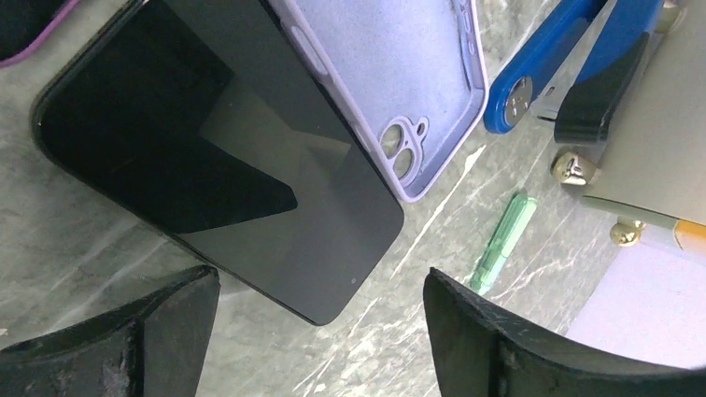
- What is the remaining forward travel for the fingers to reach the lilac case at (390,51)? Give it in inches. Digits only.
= 3.0
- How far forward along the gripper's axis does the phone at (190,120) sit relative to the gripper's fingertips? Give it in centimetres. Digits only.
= 1.9
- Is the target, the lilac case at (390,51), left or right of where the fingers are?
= right
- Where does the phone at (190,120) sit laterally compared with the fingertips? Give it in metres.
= 0.038 to the left
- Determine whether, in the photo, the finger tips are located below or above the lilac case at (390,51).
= below
